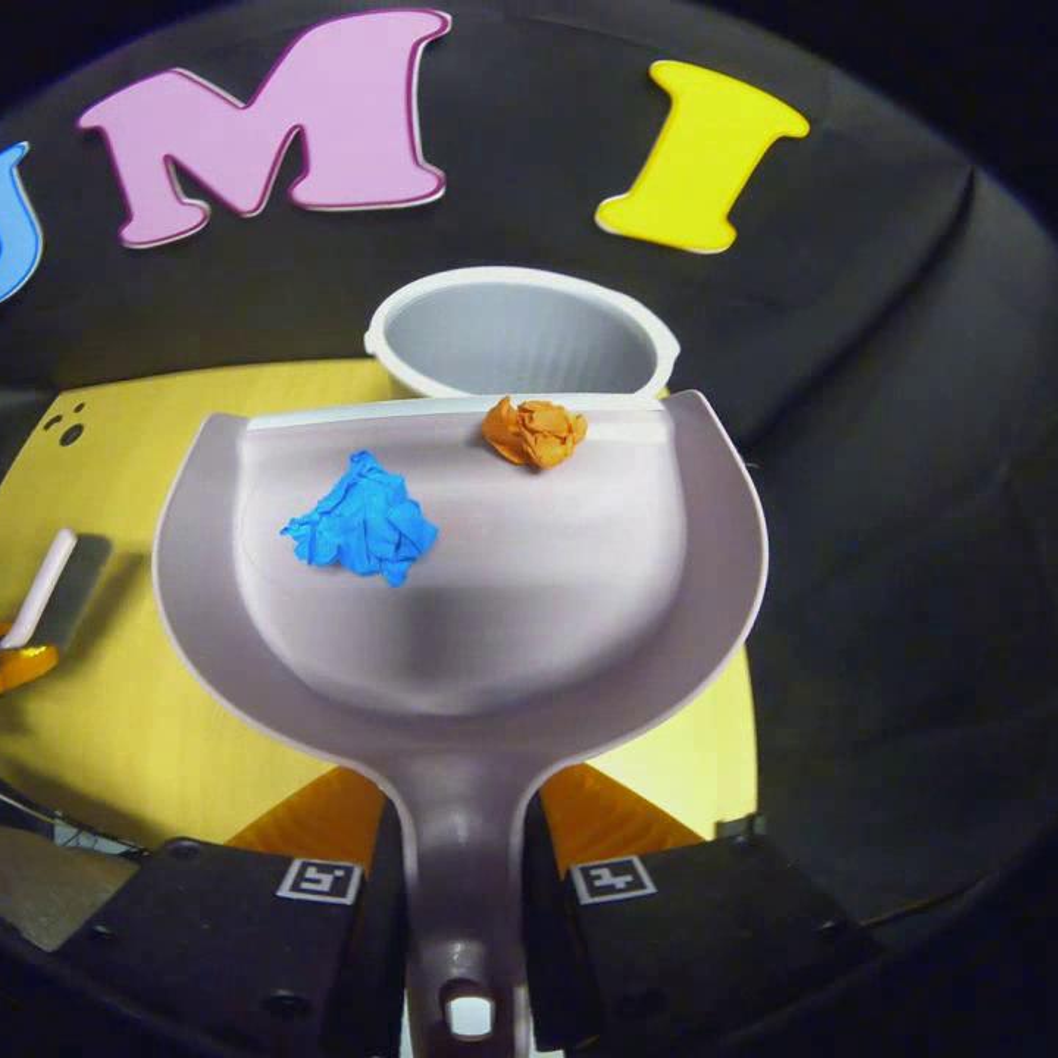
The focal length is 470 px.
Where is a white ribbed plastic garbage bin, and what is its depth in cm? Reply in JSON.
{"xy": [522, 346], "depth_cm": 42.0}
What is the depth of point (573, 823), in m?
0.09
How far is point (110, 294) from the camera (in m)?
0.40
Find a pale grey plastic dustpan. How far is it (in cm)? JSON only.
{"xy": [459, 588], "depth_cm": 16.7}
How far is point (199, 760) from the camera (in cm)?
36.2
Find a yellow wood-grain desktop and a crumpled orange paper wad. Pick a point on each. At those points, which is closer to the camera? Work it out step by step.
Yellow wood-grain desktop: pixel (106, 706), depth ≈ 37.7 cm
Crumpled orange paper wad: pixel (535, 431), depth ≈ 16.8 cm
Comparison: 16.8 < 37.7
Closer: crumpled orange paper wad
